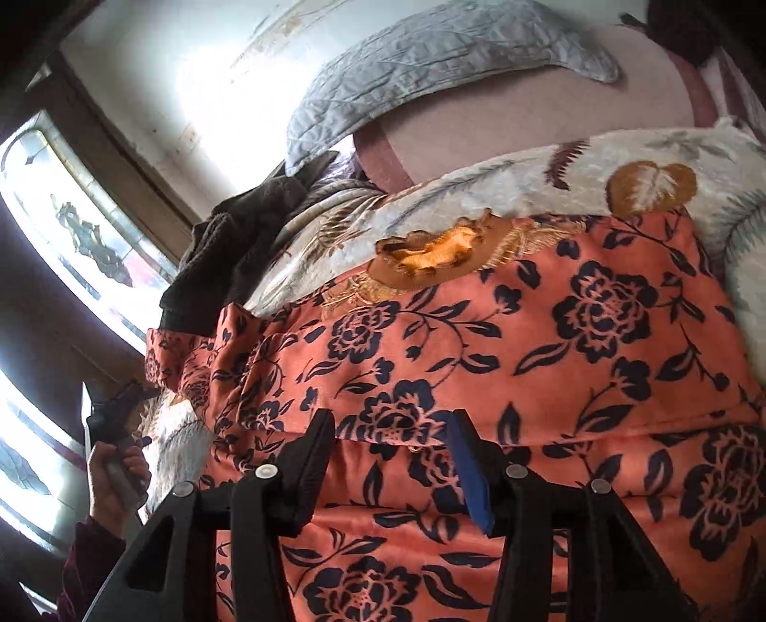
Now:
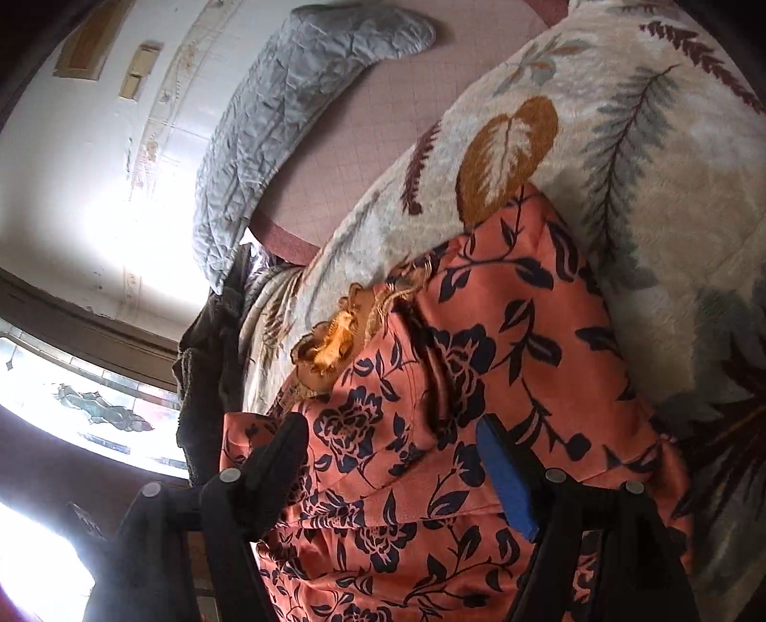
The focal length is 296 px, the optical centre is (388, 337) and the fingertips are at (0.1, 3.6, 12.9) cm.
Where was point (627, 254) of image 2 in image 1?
[734, 288]
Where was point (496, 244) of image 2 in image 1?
[658, 230]
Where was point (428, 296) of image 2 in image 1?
[591, 240]
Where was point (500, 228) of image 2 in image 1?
[663, 222]
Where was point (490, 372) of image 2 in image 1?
[654, 309]
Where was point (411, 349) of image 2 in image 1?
[562, 273]
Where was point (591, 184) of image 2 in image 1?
[714, 237]
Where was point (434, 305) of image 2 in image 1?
[598, 247]
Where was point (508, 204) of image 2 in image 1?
[670, 211]
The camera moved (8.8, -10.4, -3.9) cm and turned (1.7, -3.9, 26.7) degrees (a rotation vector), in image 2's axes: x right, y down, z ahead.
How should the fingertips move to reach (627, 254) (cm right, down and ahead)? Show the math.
Same point in image 1: (734, 288)
Lens distortion: too large to triangulate
Depth by eye ≈ 12.1 cm
Right of the camera ≈ 13.6 cm
Down from the camera ≈ -4.7 cm
From the fingertips = (right, down, depth) − fingertips = (13.6, -4.7, 12.1) − (0.1, 3.6, 12.9) = (13.5, -8.3, -0.8) cm
Is that point where the fingertips would close? no
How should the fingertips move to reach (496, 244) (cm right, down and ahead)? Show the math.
Same point in image 1: (658, 230)
Lens distortion: too large to triangulate
Depth by eye ≈ 17.0 cm
Right of the camera ≈ 6.8 cm
Down from the camera ≈ -5.8 cm
From the fingertips = (right, down, depth) − fingertips = (6.8, -5.8, 17.0) − (0.1, 3.6, 12.9) = (6.7, -9.4, 4.1) cm
Is that point where the fingertips would close? no
